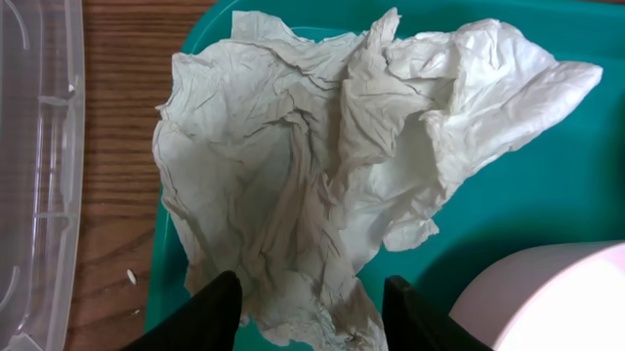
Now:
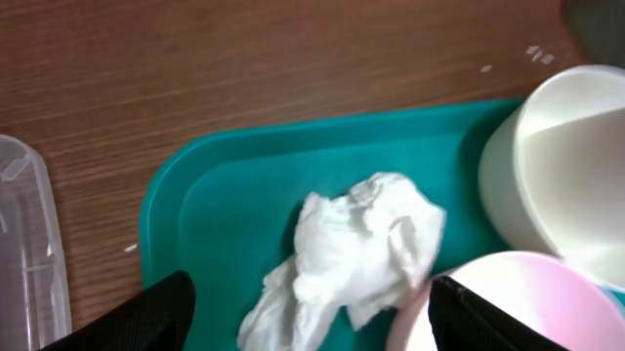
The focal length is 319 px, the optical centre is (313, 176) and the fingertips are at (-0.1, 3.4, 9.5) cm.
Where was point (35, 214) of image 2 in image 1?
[61, 37]
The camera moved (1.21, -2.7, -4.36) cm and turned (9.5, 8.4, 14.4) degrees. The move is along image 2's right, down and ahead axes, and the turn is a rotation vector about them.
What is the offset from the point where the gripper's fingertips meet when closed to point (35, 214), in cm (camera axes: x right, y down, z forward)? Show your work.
Match in image 1: (61, 37)
Lens distortion: small
With the camera's turn undone = (61, 37) rotated by (-9.5, -8.4, -14.4) degrees = (-36, 158)
Disparity in x = -36 - 35 = -71 px
Pixels from centre = -36 - 313 = -349 px
Depth = (focal length × move right - pixels from centre × move ahead) / disparity = (319 × 1.21 - (-349) × (-4.36)) / (-71) = (385.99 - 1521.64) / (-71) = -1135.65 / (-71) = 16.0 cm
Right of the camera ≈ -14.2 cm
Down from the camera ≈ 1.9 cm
Offset = (right, down, depth) - fingertips = (-14.2, 1.9, 16.0) - (-0.1, 3.4, 9.5) = (-14.1, -1.5, 6.5) cm
Between the fingers? no
